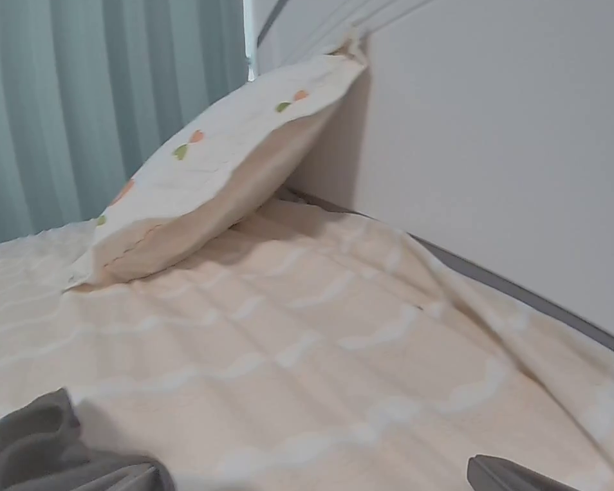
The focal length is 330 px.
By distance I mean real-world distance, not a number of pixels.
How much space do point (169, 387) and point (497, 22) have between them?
31.4 cm

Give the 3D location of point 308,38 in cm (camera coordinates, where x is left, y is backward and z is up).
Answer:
(-0.3, -51.2, 33.9)

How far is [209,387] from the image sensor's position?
6.99 inches

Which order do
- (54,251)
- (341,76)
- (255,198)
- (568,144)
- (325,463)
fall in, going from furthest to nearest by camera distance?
(54,251), (255,198), (341,76), (568,144), (325,463)

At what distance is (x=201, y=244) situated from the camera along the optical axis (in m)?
0.391

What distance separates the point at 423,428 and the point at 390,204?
0.841 ft

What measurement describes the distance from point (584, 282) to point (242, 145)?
31.8cm

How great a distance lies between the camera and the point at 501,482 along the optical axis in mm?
63

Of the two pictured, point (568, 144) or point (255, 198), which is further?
point (255, 198)

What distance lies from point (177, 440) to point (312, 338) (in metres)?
0.110

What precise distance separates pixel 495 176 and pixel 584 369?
0.138 meters

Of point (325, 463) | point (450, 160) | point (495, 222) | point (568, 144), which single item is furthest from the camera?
point (450, 160)

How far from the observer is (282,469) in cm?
12.3

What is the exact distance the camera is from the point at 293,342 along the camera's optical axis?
0.714 feet

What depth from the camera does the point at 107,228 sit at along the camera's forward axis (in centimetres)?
34.5

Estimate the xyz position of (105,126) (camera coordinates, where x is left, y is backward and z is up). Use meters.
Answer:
(0.747, -1.124, 0.466)

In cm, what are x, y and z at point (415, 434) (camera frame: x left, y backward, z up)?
(-5.1, -13.5, -8.6)

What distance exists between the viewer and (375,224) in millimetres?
377

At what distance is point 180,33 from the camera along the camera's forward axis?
1.146 meters

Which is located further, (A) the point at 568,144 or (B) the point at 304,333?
(B) the point at 304,333

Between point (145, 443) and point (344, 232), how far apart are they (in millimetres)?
317

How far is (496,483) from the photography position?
0.064m
